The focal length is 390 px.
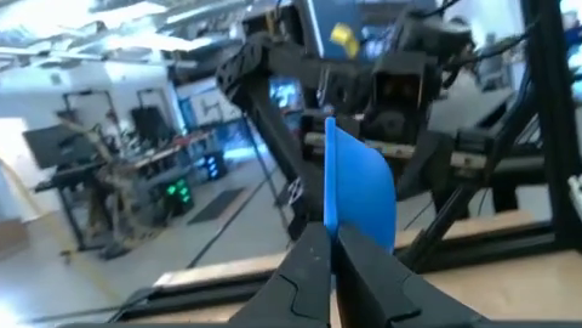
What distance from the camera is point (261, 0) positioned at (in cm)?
514.0

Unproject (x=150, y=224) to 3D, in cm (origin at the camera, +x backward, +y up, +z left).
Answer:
(-484.2, -74.5, 173.7)

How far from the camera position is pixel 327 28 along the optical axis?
0.97 meters

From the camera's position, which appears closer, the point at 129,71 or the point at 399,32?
the point at 399,32

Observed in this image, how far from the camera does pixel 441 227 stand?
0.58 m

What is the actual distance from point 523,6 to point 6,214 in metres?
6.04

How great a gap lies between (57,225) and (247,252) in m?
2.89

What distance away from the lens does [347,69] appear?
1.568ft

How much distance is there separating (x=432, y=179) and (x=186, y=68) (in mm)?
5532

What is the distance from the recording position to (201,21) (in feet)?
17.72

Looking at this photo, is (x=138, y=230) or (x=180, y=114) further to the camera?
(x=180, y=114)

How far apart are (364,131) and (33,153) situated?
4.53 m

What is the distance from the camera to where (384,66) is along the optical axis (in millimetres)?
366

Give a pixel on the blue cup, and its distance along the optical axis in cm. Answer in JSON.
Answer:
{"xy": [354, 185], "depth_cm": 11.9}

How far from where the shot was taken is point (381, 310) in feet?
0.20

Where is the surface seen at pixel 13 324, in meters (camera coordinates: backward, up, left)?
(-3.027, -1.268, 2.187)

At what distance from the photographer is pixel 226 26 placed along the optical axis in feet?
17.74

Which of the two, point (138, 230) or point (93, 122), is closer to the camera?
point (138, 230)
